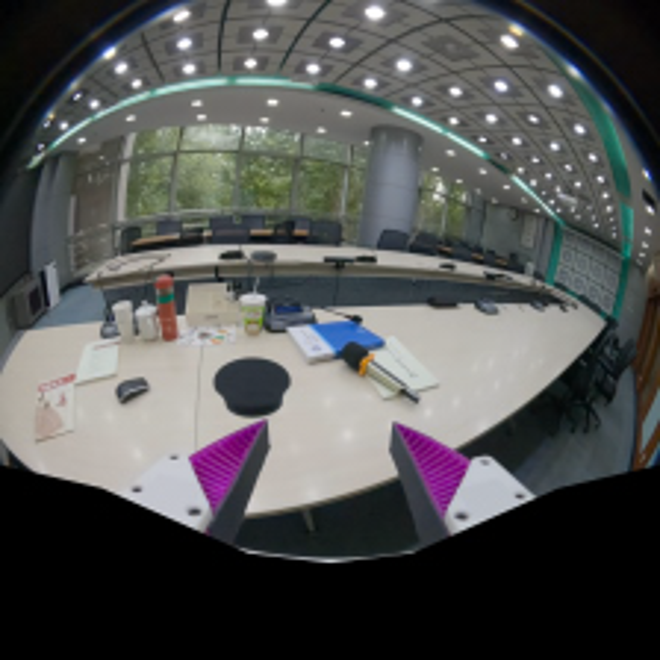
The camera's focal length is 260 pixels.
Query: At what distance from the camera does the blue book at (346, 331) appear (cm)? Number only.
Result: 94.7
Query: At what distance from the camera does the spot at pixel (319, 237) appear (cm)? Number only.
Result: 351.4
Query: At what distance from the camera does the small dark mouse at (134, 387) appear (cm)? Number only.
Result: 51.4
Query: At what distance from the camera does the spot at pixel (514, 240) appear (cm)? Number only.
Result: 728.7
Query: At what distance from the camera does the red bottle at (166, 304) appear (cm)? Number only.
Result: 72.8
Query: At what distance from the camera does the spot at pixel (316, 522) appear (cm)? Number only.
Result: 94.9
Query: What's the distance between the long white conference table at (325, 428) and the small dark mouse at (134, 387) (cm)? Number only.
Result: 51.0
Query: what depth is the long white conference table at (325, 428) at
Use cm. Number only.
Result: 55.2
